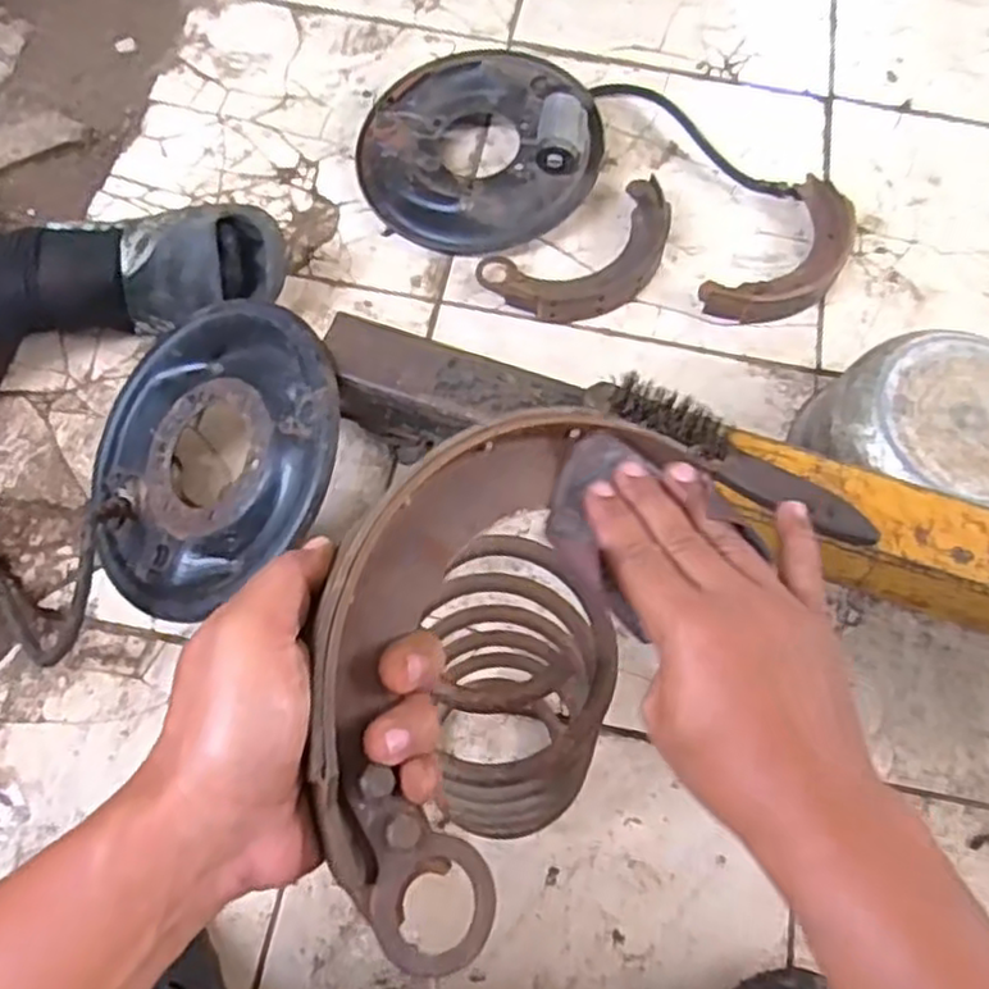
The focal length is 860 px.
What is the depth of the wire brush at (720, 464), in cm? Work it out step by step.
Opposite edges: (602, 382), (876, 543)
True span across the view ≈ 23.7 cm
Span in pixels = √((876 − 602)² + (543 − 382)²) = 318 px
Distance from the camera = focal length × true span ÷ span in pixels = 860 × 23.7 ÷ 318 = 64.1 cm
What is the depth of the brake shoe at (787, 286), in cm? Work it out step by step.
Opposite edges: (832, 184), (709, 315)
True span across the view ≈ 19.5 cm
Span in pixels = √((832 − 709)² + (315 − 184)²) = 180 px
Distance from the camera = focal length × true span ÷ span in pixels = 860 × 19.5 ÷ 180 = 93.2 cm
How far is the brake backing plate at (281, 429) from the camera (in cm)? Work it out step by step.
Opposite edges: (208, 307), (206, 617)
True span across the view ≈ 26.6 cm
Span in pixels = √((208 − 206)² + (617 − 307)²) = 310 px
Distance from the camera = focal length × true span ÷ span in pixels = 860 × 26.6 ÷ 310 = 73.8 cm
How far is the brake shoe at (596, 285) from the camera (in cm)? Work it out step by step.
Opposite edges: (480, 285), (662, 191)
True span across the view ≈ 22.1 cm
Span in pixels = √((662 − 480)² + (285 − 191)²) = 205 px
Distance from the camera = focal length × true span ÷ span in pixels = 860 × 22.1 ÷ 205 = 92.7 cm
